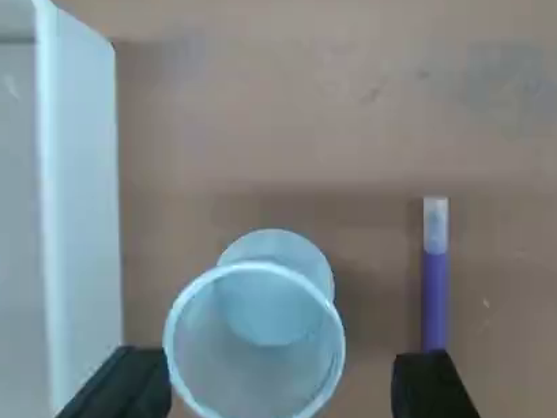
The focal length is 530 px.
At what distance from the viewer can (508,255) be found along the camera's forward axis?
1.118 feet

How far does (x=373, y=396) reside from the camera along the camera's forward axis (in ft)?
1.20

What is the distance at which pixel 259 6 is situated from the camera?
0.33 meters

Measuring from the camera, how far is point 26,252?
367 millimetres

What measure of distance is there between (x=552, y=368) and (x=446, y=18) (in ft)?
0.81

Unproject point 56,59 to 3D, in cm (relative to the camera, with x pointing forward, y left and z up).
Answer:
(25.3, 10.4, 7.1)

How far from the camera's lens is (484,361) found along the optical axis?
354mm

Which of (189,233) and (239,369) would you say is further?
(189,233)

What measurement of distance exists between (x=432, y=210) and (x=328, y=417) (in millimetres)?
162

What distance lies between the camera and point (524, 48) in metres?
0.32

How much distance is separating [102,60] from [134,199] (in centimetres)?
9.1

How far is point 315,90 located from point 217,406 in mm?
195

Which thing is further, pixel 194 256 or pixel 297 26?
pixel 194 256

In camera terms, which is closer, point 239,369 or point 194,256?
point 239,369

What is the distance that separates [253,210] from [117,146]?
9.8cm

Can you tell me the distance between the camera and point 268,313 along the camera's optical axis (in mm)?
358

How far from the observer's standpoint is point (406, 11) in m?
0.32

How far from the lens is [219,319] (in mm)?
356

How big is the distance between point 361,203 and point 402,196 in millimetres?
27

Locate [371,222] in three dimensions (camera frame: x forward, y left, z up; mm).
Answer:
(345, -61, -9)

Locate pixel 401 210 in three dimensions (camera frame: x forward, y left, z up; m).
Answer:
(0.342, -0.081, -0.001)
